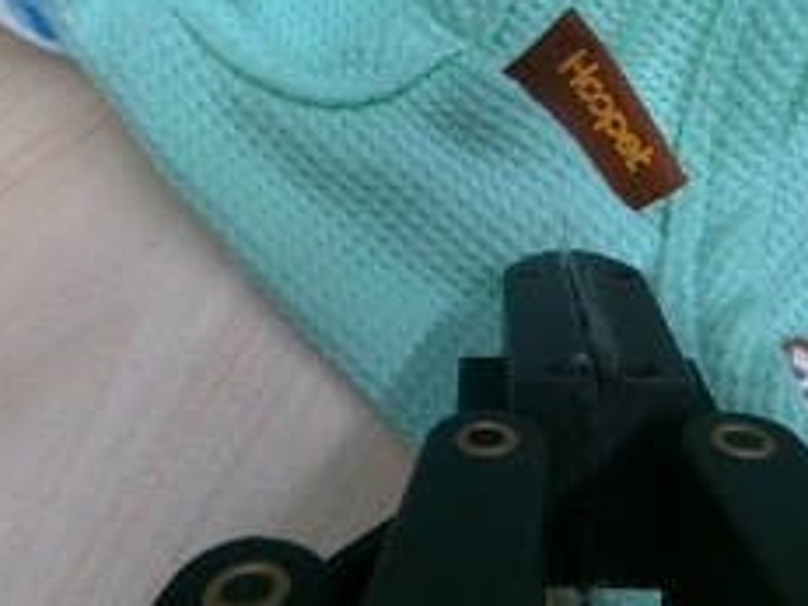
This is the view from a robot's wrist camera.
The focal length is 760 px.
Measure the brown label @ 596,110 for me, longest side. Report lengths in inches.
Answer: 1.0 inches
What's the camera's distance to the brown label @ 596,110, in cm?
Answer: 10.0 centimetres
